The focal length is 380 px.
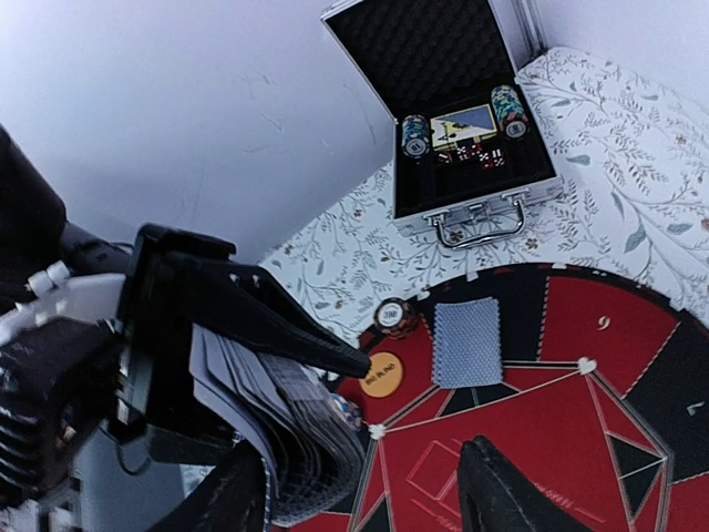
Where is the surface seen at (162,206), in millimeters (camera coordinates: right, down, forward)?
(-309, -91, 542)

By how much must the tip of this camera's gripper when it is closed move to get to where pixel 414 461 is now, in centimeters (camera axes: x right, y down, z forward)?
(5.3, 13.2, 22.2)

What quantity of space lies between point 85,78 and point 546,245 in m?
0.611

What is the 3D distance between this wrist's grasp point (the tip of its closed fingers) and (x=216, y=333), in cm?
6.9

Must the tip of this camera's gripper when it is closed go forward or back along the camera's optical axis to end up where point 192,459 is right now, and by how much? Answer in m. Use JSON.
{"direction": "forward", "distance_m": 0.037}

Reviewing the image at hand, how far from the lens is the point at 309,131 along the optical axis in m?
0.557

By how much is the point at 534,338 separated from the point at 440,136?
0.304 m

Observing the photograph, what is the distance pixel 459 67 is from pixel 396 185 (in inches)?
7.92

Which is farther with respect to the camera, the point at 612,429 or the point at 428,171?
the point at 428,171

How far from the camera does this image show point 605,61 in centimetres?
44.3

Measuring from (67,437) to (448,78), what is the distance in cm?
56.4

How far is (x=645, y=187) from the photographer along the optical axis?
0.326m

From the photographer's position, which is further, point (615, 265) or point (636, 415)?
point (615, 265)

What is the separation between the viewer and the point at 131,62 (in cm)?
39.1

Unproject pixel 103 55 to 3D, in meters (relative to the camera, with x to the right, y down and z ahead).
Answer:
(-0.335, -0.274, 0.368)

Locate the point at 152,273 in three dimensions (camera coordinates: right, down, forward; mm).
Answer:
(-80, 4, 134)

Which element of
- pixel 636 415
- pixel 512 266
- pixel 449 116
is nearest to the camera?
pixel 636 415

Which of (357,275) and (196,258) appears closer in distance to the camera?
(196,258)

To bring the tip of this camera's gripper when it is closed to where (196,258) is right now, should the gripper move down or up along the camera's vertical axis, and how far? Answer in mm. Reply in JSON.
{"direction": "up", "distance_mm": 54}

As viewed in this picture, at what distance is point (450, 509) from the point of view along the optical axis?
0.900 feet

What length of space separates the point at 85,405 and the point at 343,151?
567 mm

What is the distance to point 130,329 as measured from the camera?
0.430 ft

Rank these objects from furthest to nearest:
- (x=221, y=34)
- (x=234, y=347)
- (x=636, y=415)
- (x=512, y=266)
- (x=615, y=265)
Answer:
(x=221, y=34) → (x=512, y=266) → (x=615, y=265) → (x=636, y=415) → (x=234, y=347)

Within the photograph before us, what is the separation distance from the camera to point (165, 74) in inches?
16.59

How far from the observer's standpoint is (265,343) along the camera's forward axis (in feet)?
0.431

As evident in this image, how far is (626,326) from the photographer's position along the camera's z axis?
0.276 m

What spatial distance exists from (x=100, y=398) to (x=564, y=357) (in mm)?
336
